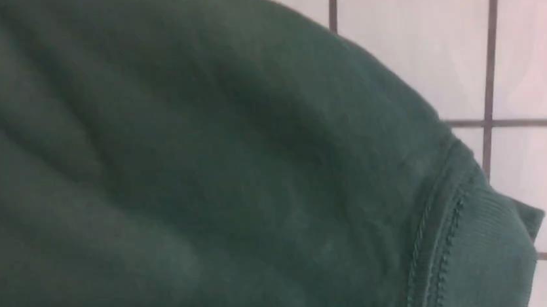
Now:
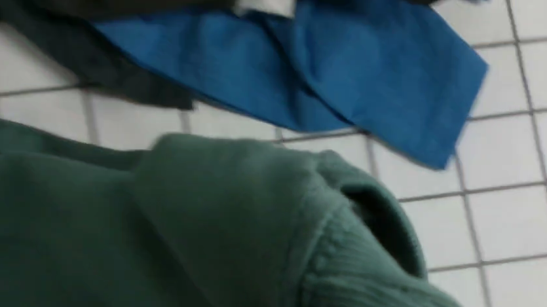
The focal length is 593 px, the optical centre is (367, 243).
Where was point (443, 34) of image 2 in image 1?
out of view
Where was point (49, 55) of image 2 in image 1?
out of view
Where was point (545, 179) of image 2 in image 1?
out of view
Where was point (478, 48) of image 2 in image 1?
out of view
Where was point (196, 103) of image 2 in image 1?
out of view
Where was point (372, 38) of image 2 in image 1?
out of view
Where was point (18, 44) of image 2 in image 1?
out of view
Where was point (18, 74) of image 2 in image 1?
out of view
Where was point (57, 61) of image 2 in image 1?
out of view
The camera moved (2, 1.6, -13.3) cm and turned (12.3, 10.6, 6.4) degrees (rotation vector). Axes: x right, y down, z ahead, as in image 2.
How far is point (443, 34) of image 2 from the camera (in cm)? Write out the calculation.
In image 1: out of view, so can't triangulate
Estimated depth ~ 31.5 cm
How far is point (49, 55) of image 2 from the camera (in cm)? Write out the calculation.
In image 1: out of view, so can't triangulate
Estimated depth ~ 29.7 cm
